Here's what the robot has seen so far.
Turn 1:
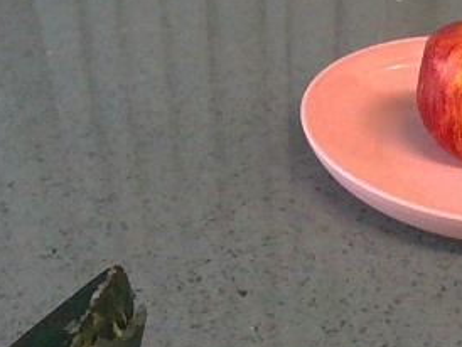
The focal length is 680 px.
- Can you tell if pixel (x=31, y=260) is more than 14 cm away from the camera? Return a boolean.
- True
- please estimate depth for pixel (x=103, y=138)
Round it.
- 39 cm
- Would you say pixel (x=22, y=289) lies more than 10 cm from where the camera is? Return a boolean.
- True
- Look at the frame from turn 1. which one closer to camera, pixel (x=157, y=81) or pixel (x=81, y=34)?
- Pixel (x=157, y=81)
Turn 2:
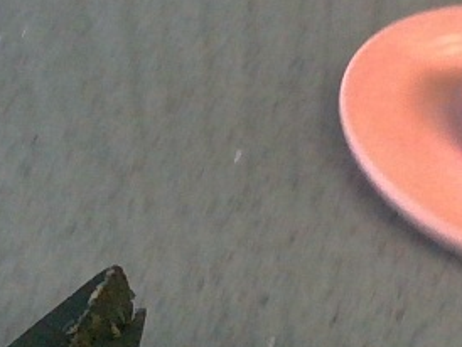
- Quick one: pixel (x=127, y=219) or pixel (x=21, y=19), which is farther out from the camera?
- Pixel (x=21, y=19)
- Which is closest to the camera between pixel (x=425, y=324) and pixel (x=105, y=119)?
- Pixel (x=425, y=324)
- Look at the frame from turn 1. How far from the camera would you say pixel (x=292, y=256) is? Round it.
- 29 cm
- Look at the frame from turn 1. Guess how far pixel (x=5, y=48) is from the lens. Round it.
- 52 cm
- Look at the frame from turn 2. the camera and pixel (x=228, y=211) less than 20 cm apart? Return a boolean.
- False
